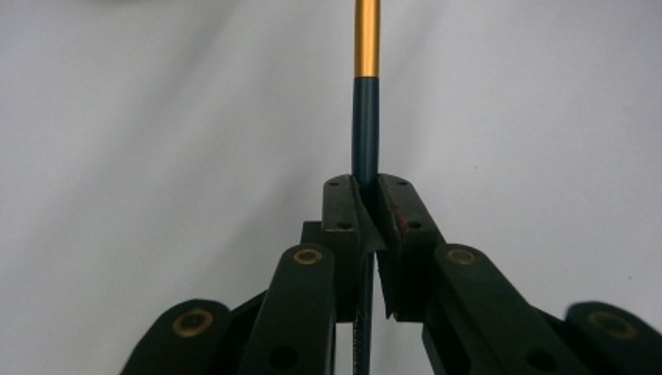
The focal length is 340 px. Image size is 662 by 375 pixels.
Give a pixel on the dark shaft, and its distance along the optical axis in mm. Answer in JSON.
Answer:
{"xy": [364, 133], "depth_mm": 87}

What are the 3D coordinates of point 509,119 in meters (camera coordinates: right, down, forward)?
(0.078, -0.030, 0.148)

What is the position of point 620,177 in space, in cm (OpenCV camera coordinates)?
(12.8, -0.5, 14.9)

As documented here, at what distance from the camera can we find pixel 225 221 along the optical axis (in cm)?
13.9

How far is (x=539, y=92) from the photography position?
0.489 ft

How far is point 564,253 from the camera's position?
0.14 meters

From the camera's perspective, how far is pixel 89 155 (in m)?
0.14

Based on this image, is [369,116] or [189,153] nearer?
[369,116]

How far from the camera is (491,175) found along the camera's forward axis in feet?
0.48

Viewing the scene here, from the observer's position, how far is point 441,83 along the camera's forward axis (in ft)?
0.48

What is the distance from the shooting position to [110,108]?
14.0 cm

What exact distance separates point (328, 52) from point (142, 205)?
0.330ft

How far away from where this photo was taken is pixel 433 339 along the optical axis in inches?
2.82

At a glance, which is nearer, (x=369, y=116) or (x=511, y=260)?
(x=369, y=116)

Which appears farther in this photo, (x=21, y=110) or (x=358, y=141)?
(x=21, y=110)

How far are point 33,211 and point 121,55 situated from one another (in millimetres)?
73

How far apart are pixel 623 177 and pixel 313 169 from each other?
0.451ft

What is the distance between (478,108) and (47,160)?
7.16 inches
